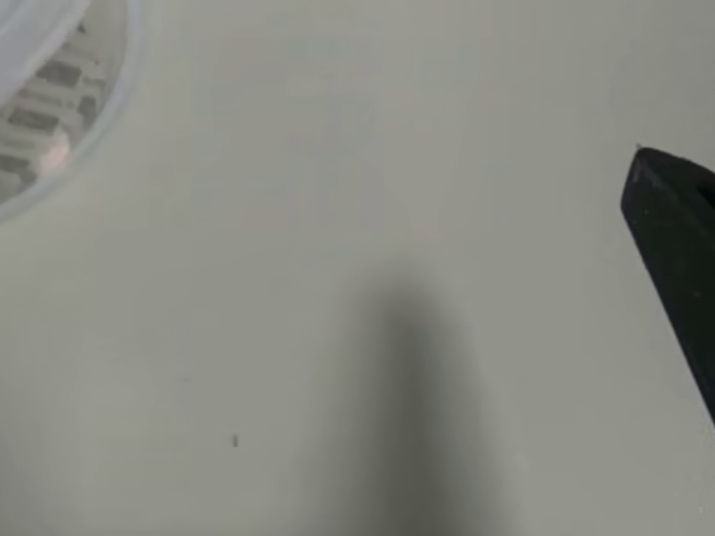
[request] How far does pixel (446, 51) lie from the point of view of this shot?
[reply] ~20.4 cm
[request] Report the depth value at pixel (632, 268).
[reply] ~18.3 cm
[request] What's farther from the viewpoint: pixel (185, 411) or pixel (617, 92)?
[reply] pixel (617, 92)
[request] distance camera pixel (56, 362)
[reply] ~17.5 cm
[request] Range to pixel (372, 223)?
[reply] ~18.7 cm
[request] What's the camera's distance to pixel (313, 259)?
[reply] ~18.4 cm
